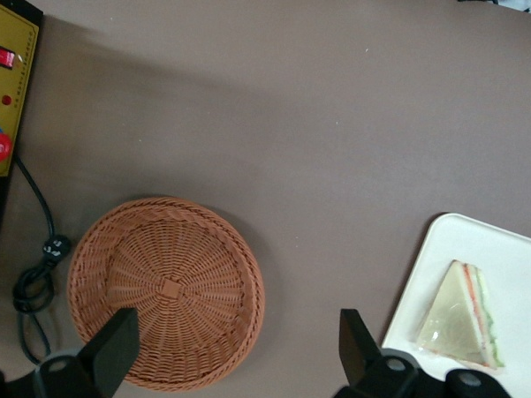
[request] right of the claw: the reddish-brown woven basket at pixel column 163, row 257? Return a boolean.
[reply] false
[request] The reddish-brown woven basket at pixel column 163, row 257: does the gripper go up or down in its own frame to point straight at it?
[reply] down
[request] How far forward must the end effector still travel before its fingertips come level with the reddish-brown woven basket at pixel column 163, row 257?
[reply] 0.353 m
